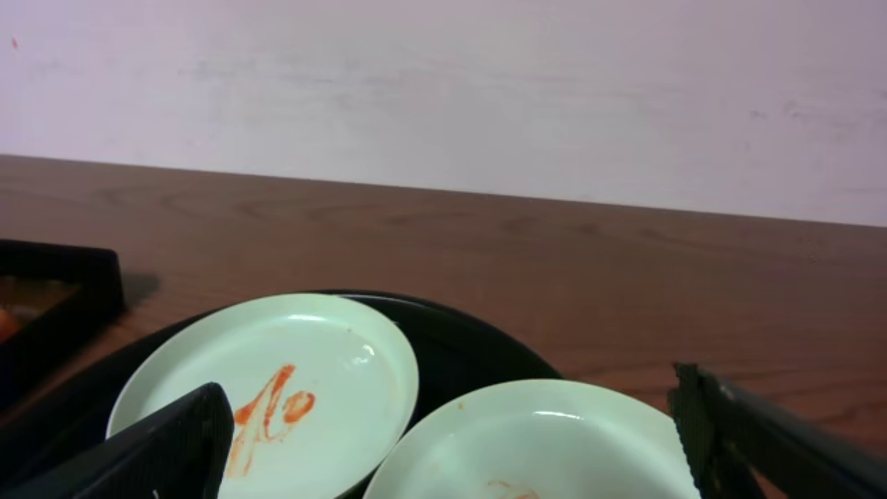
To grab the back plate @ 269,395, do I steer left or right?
From what I can see, left.
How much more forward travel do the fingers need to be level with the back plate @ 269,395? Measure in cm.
Roughly 16.0 cm.
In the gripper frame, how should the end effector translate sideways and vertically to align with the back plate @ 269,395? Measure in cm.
Move the gripper 11.5 cm to the left and 14.4 cm down.
